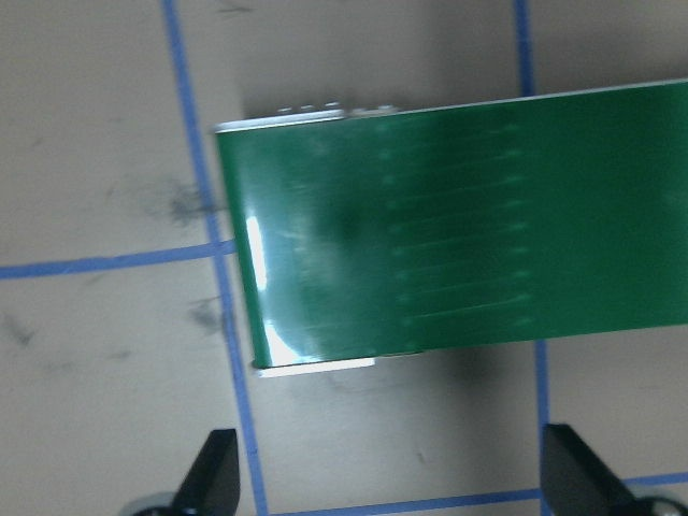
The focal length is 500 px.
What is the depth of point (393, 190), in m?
0.303
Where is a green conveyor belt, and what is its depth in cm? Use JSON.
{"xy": [492, 223], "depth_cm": 30.7}
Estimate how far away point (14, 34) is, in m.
0.343
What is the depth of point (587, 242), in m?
0.311
